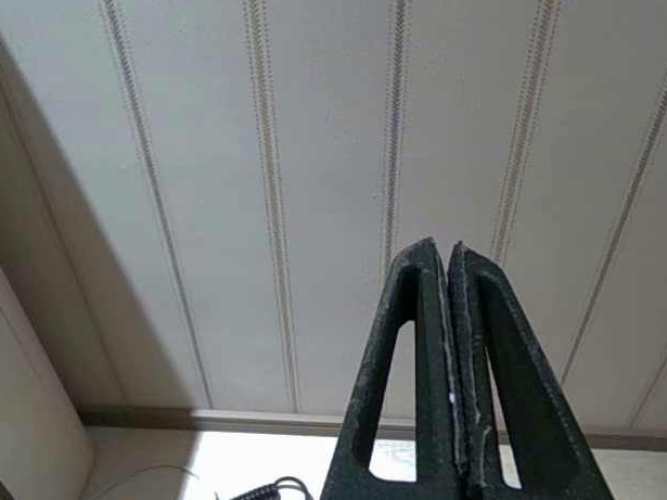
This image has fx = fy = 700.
Which is the more faraway one, the spot at (208, 377) or the spot at (651, 302)? Answer in a sentence. The farther one is the spot at (208, 377).
What is the distance between the camera and the spot at (90, 411)? Measure in centimetres. Answer in a sentence. I'd estimate 80.4 centimeters.
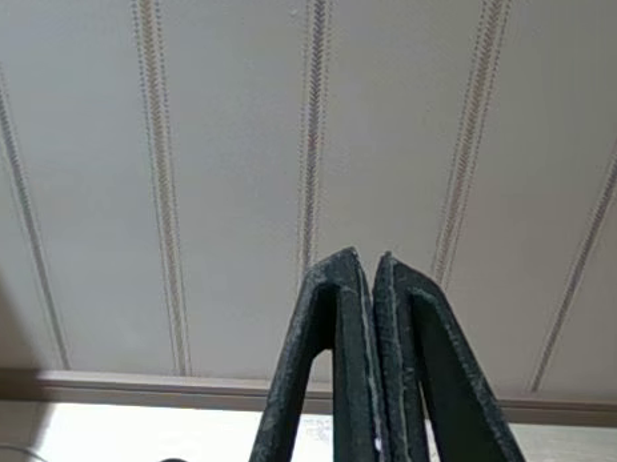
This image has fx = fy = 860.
Which is the more faraway one, the spot at (612, 349) or the spot at (447, 160)? Answer in a sentence. The farther one is the spot at (612, 349).
What is the distance between the camera and the spot at (416, 27)? Measure in centimetres. Answer in a sentence. I'd estimate 47.1 centimeters.
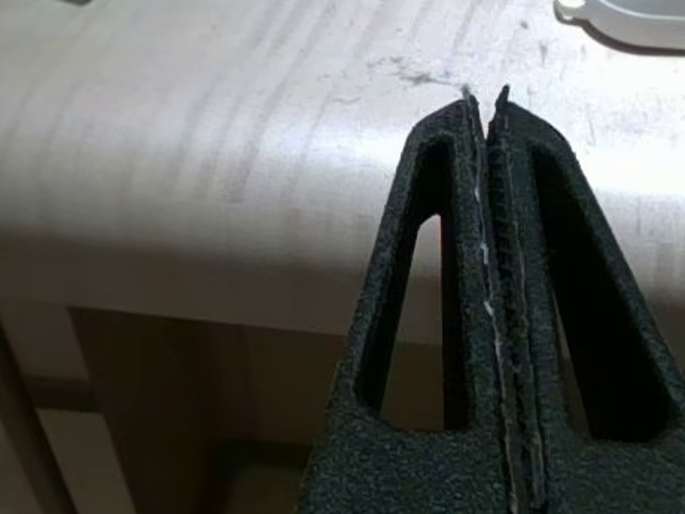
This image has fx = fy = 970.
Which is the more faraway one, the spot at (133, 461) or the spot at (384, 121)? Answer in a sentence. The farther one is the spot at (133, 461).
What is the distance between the camera and the spot at (417, 90)? Measure in centimetres. Answer in a sentence. I'd estimate 32.8 centimeters.
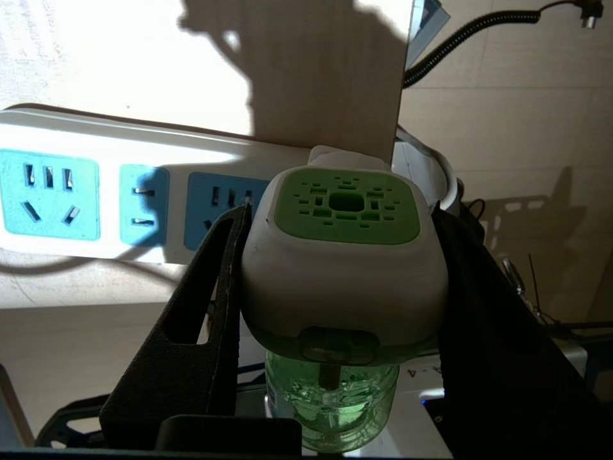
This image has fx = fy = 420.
Which is the more faraway one, the spot at (599, 339) or the spot at (458, 35)? Answer in a sentence. The farther one is the spot at (458, 35).
What is the distance between the camera and the spot at (274, 305)? Measure in centimetres. Answer in a sentence. I'd estimate 8.7 centimeters.
